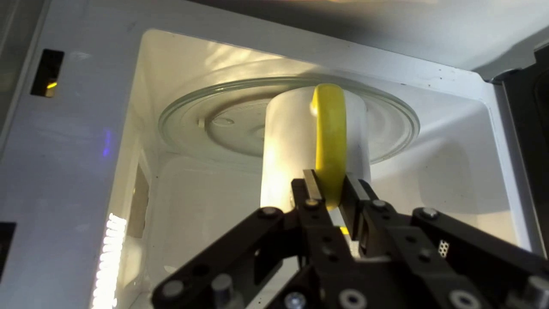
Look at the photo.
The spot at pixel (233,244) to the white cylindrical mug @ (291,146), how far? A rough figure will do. 9 cm.
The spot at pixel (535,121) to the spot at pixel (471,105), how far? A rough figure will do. 5 cm.
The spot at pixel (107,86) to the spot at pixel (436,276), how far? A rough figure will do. 17 cm.
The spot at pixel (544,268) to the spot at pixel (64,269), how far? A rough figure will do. 18 cm.
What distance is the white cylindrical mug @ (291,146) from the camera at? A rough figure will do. 18 cm.
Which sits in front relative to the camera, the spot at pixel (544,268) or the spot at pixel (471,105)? The spot at pixel (544,268).
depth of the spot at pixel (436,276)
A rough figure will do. 8 cm.
